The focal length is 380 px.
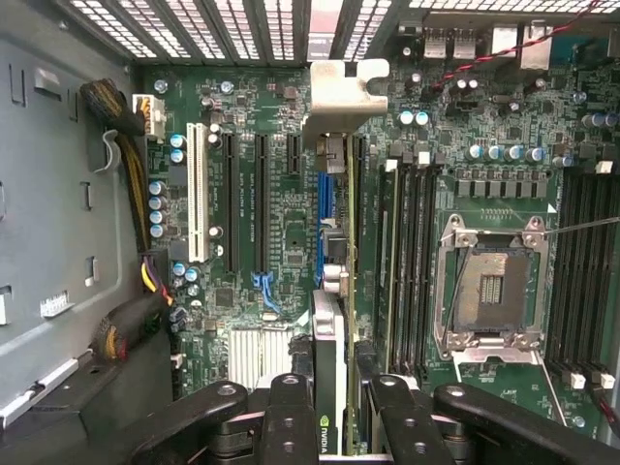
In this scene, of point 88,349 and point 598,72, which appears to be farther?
point 598,72

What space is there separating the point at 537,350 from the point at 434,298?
0.276 feet

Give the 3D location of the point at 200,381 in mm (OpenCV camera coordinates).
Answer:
(-76, 100, 265)

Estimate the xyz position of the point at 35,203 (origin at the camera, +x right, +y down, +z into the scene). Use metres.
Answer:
(-0.111, -0.014, 0.153)

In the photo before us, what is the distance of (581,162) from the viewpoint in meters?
0.251

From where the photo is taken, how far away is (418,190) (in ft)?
0.814

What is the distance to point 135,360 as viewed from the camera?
192 millimetres

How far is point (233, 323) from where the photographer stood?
26.0 cm

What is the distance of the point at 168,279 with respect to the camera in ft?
0.821

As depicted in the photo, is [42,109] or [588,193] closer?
[42,109]

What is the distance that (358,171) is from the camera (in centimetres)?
24.5

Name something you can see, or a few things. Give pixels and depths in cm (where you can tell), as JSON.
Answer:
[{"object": "motherboard", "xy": [281, 242], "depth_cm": 25.4}, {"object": "gpu", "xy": [329, 330]}]

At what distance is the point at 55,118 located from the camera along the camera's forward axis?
165 mm

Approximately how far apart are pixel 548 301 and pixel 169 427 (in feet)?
0.884

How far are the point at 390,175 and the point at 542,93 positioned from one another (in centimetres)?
11.9

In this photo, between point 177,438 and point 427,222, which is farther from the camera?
point 427,222

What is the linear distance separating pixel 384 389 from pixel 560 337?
0.752ft

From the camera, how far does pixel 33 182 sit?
152 millimetres
